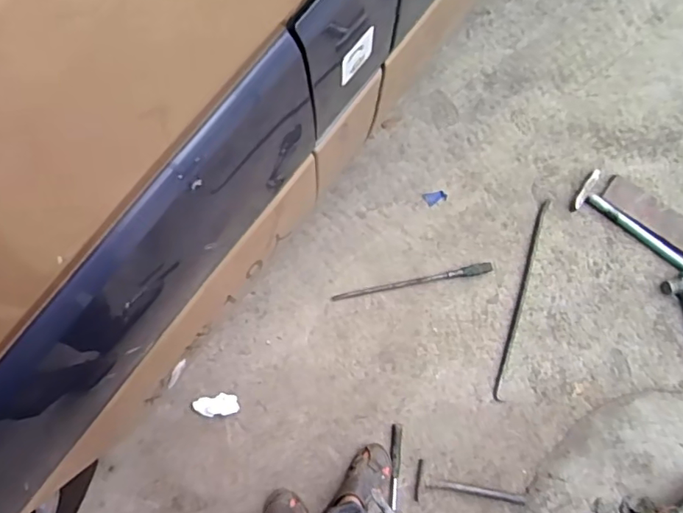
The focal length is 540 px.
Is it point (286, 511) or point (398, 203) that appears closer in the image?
point (286, 511)

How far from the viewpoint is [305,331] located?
1.45m

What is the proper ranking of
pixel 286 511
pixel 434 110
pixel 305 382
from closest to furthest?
pixel 286 511 < pixel 305 382 < pixel 434 110

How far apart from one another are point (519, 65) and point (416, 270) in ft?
2.17

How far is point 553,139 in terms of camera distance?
4.996ft

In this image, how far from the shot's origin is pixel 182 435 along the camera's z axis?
1367 mm

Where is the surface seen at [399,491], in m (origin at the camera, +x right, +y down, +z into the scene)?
(0.148, 0.602, 1.347)

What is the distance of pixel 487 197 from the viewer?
1530 millimetres

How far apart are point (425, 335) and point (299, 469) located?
18.91 inches

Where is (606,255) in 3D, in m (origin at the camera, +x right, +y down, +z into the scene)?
(0.741, -0.001, 1.496)

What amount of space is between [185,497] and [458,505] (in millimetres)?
698

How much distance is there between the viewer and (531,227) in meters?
1.50

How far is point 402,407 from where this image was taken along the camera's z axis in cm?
140.1

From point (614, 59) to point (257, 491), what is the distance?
1.54 metres

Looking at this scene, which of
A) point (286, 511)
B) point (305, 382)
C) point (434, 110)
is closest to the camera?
point (286, 511)

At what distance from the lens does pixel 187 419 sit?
54.13 inches

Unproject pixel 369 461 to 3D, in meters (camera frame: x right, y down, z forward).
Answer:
(0.072, 0.518, 1.340)

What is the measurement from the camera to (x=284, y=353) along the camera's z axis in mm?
1434

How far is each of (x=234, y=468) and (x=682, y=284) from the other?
1296 mm

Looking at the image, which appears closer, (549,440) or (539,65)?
(549,440)

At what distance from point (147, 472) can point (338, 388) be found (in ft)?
1.72

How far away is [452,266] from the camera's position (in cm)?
147.6

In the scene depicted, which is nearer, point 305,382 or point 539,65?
point 305,382
